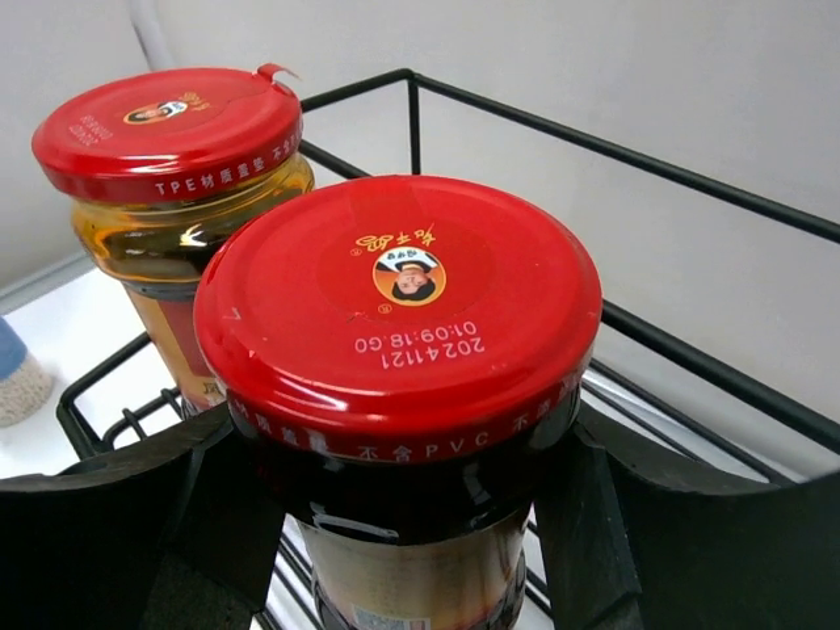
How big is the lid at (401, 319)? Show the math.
Physical size ≈ 6.1 cm
Edges: (196, 319), (599, 319)
Size in pixels = 599 - 196 = 403 px
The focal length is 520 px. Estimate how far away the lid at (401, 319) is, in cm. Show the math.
Distance from the camera = focal length · physical size / size in pixels = 520 · 6.1 / 403 = 7.9 cm
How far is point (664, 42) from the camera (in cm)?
26.2
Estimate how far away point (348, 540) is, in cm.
8.7
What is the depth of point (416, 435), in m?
0.065
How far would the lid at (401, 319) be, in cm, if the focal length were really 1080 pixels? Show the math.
Distance from the camera = focal length · physical size / size in pixels = 1080 · 6.1 / 403 = 16.3 cm
